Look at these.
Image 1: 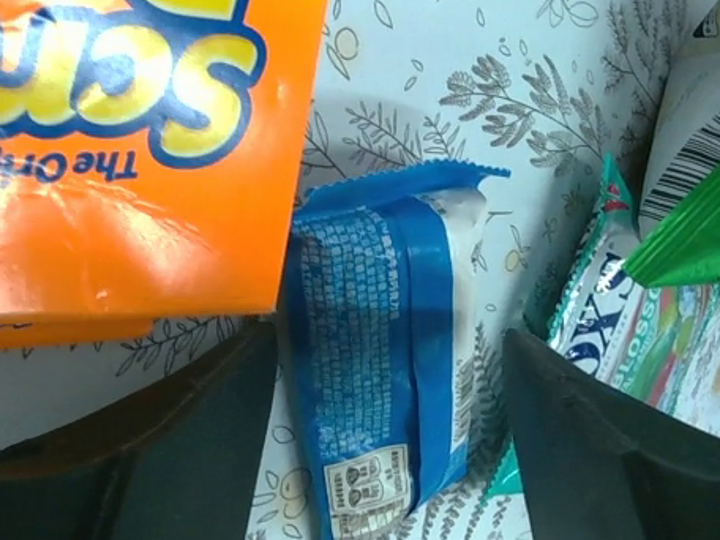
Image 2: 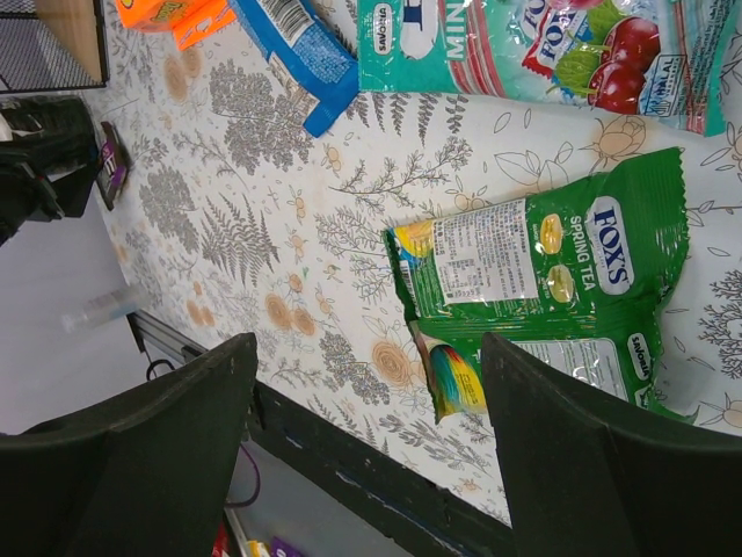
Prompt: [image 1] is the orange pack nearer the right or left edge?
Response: left

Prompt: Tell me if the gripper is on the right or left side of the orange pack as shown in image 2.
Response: right

